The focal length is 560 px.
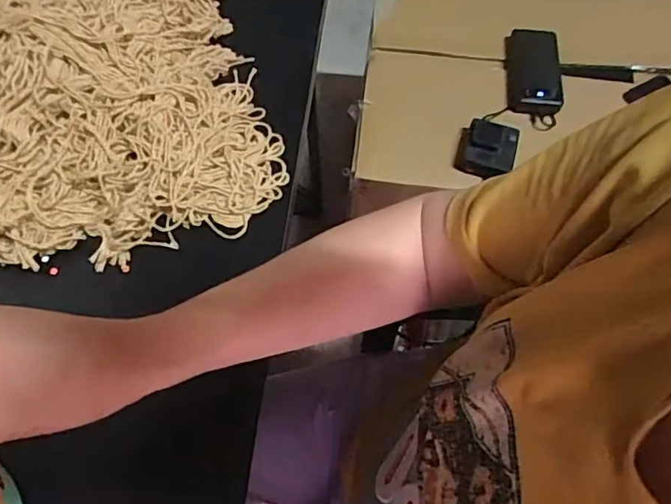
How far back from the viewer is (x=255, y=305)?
30.3 centimetres

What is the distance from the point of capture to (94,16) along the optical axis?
45.8cm

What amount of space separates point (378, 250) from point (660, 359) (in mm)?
180

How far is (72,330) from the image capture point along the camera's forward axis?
257mm

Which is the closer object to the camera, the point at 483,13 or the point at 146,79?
the point at 146,79

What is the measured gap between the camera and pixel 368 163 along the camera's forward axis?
2.730 ft

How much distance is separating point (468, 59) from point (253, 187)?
64.9 centimetres

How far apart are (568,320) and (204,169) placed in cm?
29.2

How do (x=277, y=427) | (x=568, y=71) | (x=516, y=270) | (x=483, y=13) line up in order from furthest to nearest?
(x=483, y=13) → (x=568, y=71) → (x=277, y=427) → (x=516, y=270)

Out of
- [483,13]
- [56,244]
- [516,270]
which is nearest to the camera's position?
[516,270]

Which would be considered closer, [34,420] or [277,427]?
[34,420]

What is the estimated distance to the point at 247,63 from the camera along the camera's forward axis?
49.7 cm

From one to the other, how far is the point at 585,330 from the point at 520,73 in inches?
30.64

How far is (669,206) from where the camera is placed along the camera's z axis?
0.749ft

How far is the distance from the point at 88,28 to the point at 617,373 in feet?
1.479

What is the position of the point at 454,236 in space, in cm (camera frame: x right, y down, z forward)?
(7.3, -1.0, 34.3)

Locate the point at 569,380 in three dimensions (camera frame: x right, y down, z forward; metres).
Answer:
(0.097, 0.054, 0.231)

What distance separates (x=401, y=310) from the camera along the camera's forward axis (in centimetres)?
38.7

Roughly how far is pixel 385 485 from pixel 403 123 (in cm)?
59.5

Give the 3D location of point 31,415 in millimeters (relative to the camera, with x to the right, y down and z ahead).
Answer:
(-129, 69, 236)

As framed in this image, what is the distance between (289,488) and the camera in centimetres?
59.1

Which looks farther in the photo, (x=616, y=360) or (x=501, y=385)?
(x=501, y=385)

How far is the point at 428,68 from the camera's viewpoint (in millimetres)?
924
